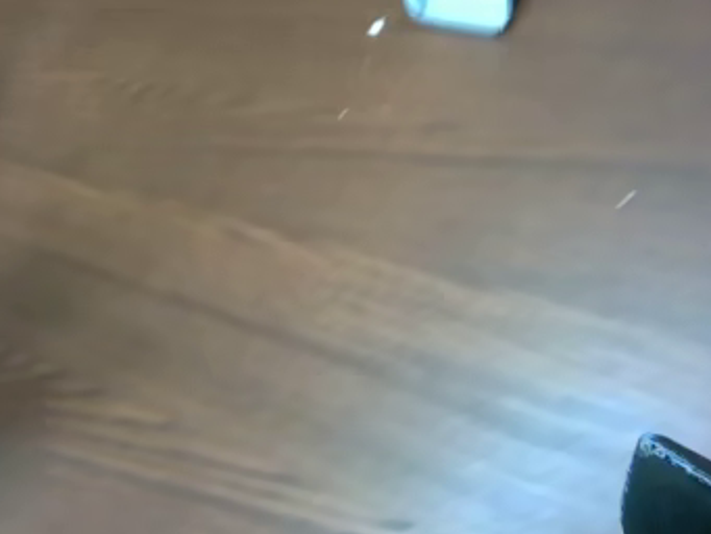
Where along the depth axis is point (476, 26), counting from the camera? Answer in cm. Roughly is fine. 55 centimetres.
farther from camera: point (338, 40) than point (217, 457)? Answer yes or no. Yes.
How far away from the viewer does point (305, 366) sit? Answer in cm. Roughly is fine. 49 centimetres.
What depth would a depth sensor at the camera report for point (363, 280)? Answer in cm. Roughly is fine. 51 centimetres.
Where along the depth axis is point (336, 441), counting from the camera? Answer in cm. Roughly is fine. 47 centimetres.
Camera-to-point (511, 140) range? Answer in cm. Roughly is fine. 51 centimetres.
